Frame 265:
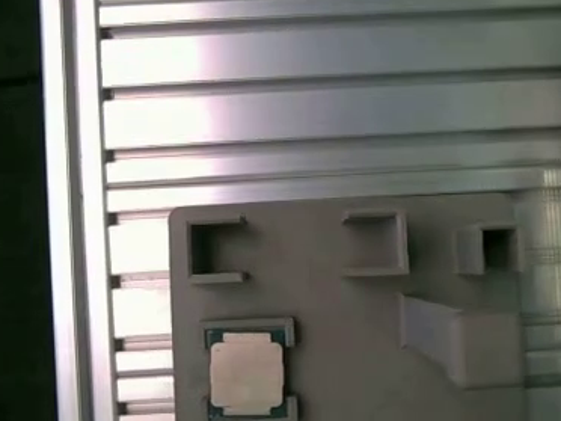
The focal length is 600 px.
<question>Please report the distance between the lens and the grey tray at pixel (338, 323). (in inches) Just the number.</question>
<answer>14.6</answer>
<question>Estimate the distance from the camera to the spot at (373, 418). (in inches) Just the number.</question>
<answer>14.4</answer>
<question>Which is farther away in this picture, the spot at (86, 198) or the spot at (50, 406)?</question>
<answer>spot at (50, 406)</answer>
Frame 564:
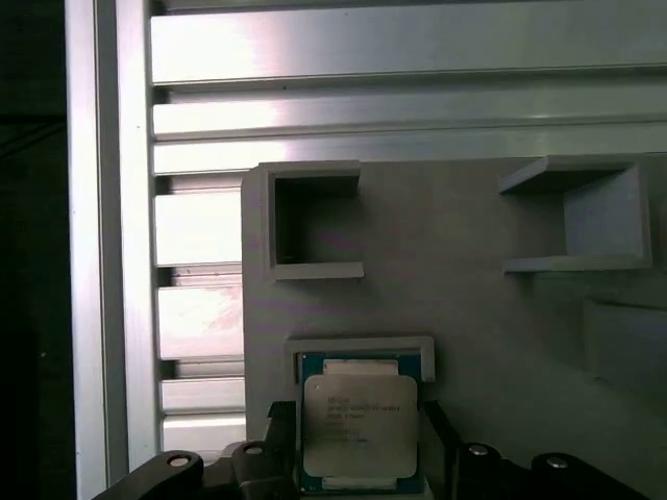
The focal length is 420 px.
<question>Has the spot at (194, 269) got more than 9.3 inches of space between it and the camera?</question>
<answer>No</answer>
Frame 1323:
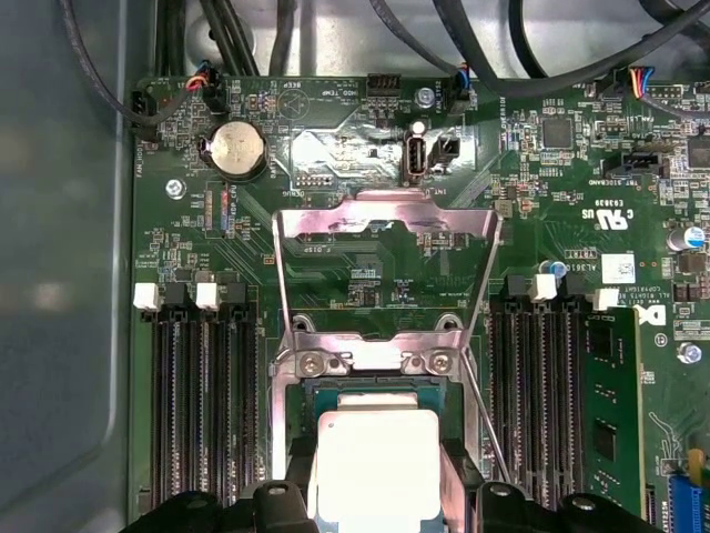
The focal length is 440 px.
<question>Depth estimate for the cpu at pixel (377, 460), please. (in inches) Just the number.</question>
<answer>5.8</answer>
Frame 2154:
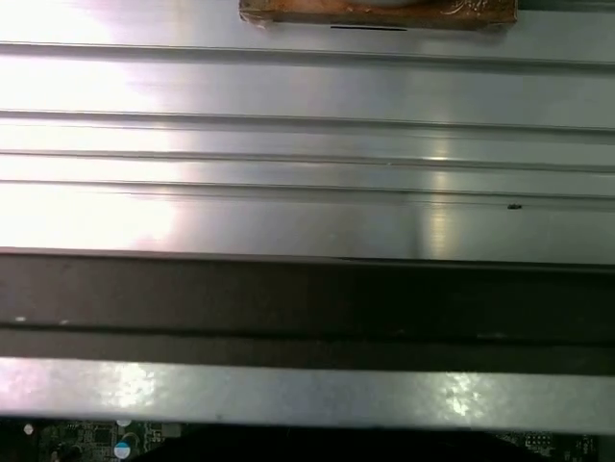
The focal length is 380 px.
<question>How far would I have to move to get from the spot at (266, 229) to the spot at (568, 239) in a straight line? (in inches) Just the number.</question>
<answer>7.1</answer>
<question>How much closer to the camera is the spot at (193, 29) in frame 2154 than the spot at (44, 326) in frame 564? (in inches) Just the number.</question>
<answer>31.2</answer>
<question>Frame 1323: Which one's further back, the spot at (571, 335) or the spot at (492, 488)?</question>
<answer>spot at (571, 335)</answer>
